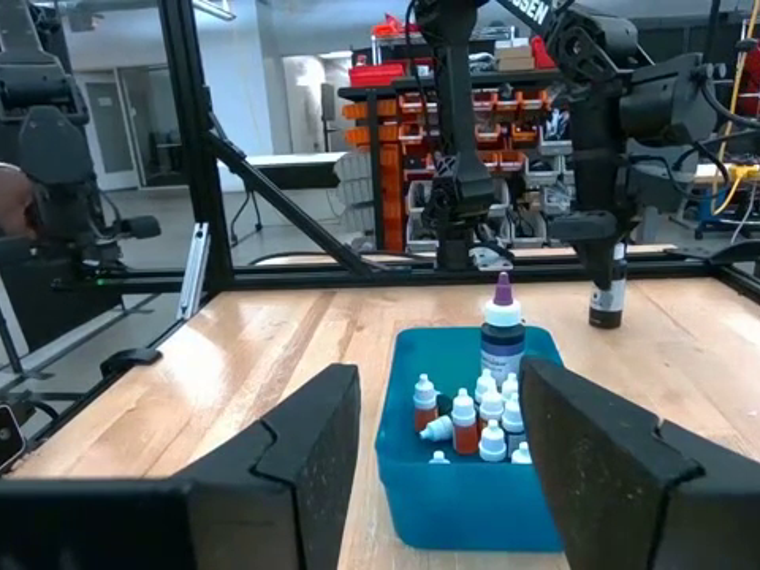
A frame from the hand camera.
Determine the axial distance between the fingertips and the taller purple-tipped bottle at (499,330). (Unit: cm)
About 26.1 cm.
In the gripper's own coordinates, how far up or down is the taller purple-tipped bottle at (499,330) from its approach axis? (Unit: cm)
Down 11.3 cm.
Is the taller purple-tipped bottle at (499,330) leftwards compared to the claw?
No.
